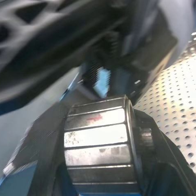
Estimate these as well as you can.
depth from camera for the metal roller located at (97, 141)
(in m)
0.07

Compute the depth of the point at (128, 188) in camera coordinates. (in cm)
6

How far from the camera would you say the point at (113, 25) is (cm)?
8

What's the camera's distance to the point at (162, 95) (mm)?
350

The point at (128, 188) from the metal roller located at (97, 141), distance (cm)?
2

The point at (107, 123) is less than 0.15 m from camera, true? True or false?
True.

